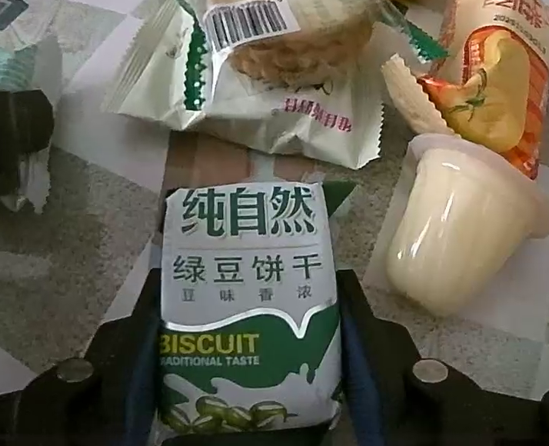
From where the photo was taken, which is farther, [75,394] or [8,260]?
[8,260]

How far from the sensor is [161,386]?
0.10 meters

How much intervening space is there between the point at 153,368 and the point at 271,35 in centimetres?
8.6

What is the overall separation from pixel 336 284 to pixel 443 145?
4.5 centimetres

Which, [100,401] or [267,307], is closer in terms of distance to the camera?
[100,401]

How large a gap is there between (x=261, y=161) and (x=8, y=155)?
0.09 meters

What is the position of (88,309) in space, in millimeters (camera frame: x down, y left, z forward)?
(25, 51, 123)

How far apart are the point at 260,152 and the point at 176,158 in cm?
2.7

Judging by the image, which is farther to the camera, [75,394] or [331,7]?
[331,7]

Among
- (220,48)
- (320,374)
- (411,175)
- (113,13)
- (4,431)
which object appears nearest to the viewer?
(4,431)

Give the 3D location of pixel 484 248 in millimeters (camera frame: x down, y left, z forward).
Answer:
(7, -51, 108)

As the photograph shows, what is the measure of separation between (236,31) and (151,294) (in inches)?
2.79

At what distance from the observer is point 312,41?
0.12 metres

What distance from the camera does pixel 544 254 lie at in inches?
5.37

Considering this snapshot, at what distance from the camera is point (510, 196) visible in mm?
104

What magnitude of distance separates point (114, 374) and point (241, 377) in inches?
1.05

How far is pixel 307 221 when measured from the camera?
11.2 cm

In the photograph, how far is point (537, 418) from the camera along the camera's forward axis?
0.07 m

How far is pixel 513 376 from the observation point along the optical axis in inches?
4.69

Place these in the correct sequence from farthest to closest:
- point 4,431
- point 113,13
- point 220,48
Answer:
point 113,13
point 220,48
point 4,431

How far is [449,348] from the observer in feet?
0.40

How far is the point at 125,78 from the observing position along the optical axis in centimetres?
14.2

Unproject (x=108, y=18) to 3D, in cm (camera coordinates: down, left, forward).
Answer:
(-8.3, 6.8, 17.3)
